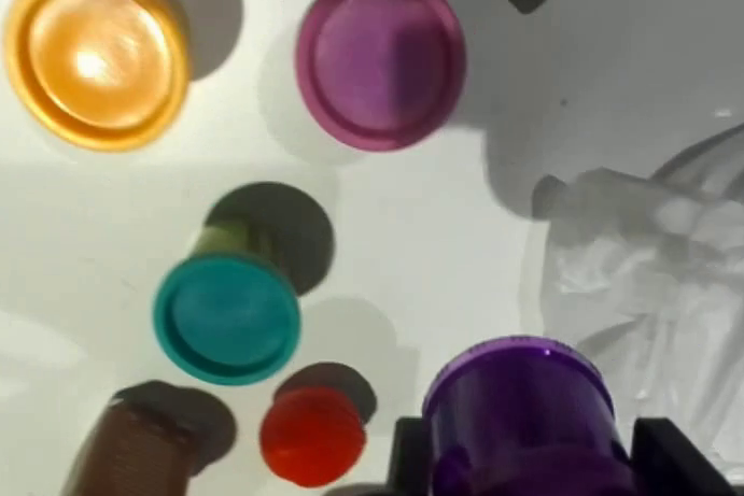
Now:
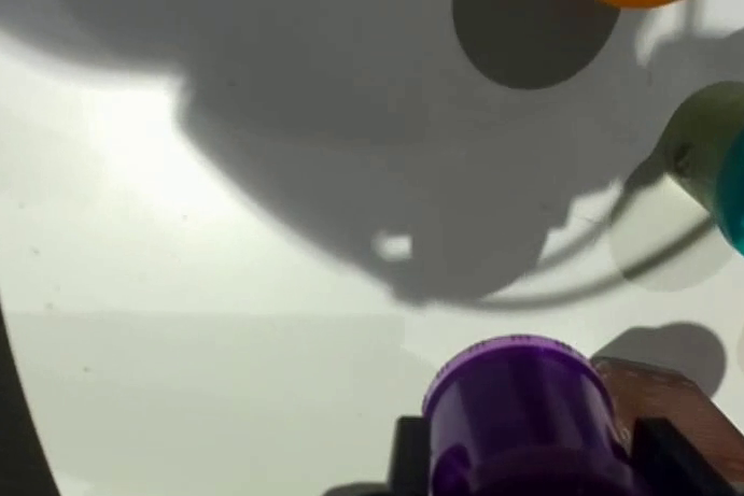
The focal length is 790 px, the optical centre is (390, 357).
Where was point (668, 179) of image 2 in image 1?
hidden
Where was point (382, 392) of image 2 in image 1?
out of view
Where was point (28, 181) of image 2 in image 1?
out of view
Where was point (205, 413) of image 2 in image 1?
out of view
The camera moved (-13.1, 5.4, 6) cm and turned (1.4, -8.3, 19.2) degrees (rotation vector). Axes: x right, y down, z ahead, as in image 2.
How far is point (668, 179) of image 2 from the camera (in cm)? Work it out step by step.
Same point in image 1: hidden, so can't triangulate
Depth by eye ~ 26.8 cm
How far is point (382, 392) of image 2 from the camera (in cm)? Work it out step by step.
Same point in image 1: out of view, so can't triangulate
Depth by eye ~ 29.3 cm
